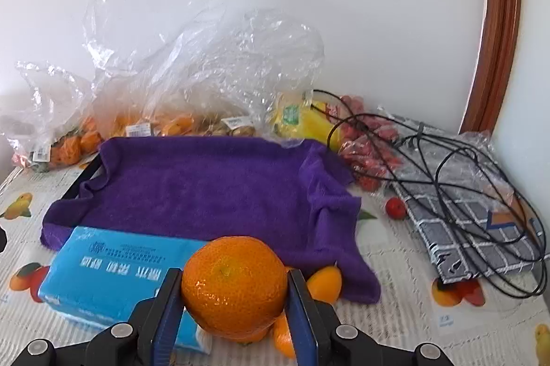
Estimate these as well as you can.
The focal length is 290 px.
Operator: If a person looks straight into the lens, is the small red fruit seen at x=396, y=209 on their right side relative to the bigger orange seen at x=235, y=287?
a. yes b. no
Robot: b
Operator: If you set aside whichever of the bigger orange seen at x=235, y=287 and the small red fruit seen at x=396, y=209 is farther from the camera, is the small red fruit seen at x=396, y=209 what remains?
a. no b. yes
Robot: a
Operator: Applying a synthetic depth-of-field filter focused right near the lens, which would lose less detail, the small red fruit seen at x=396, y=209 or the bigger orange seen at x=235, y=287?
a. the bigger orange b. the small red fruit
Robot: a
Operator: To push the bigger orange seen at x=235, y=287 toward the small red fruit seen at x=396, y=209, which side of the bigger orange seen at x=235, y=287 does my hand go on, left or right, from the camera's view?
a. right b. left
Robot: b
